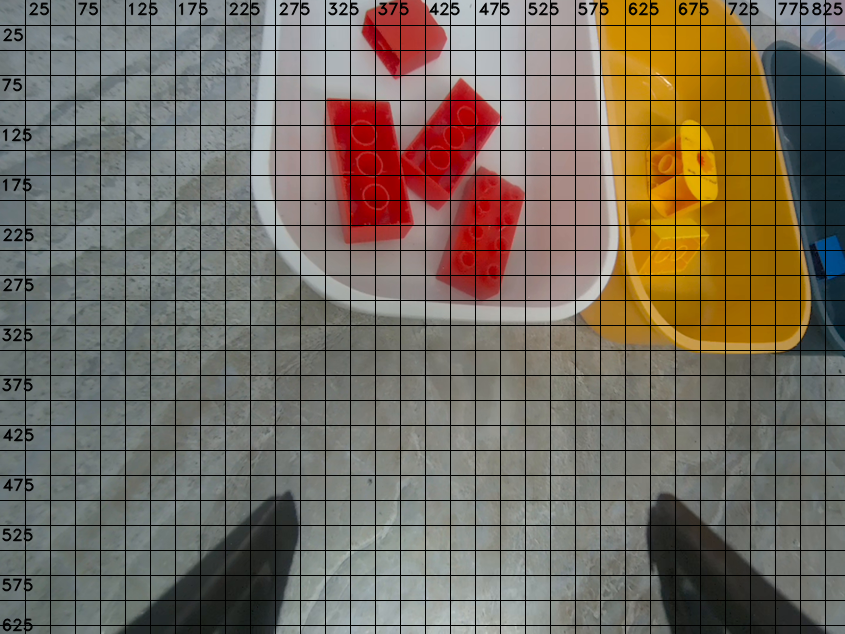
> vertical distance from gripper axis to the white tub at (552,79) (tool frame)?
Up by 8.6 cm
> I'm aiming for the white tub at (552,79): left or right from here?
Right
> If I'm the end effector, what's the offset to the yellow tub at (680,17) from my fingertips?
Right by 16.2 cm, then up by 12.5 cm, then forward by 29.0 cm
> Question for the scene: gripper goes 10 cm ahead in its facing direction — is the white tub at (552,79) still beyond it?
Yes
